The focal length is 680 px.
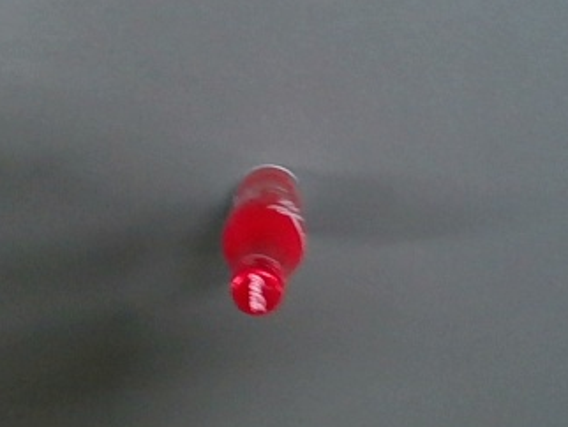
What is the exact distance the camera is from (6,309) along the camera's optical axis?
565mm

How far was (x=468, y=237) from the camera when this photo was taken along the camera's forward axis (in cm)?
54.5

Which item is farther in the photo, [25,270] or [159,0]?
[25,270]

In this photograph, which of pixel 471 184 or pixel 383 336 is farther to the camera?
pixel 383 336

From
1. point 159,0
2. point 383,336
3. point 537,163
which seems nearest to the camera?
point 159,0

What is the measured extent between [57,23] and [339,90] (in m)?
0.216

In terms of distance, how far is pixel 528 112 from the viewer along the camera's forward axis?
51.7cm

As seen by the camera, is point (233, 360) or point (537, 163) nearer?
point (537, 163)

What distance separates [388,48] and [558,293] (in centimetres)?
24.2

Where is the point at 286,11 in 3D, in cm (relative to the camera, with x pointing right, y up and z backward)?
(0.1, 14.7, -49.6)

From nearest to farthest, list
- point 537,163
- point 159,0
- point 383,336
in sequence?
1. point 159,0
2. point 537,163
3. point 383,336

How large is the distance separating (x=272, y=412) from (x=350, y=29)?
1.070 feet

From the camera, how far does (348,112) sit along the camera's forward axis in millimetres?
517

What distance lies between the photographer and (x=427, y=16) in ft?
1.633

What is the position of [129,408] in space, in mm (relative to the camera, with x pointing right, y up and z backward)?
(-137, -172, -591)

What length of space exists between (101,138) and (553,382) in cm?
42.3

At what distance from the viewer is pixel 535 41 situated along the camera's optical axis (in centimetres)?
50.3

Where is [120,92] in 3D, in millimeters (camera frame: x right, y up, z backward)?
(-125, 92, -512)

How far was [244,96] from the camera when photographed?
1.685ft

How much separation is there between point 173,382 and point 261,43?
0.294 meters

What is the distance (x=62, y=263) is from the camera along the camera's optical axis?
21.76 inches

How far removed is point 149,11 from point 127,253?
0.627 feet

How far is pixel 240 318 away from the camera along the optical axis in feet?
1.856
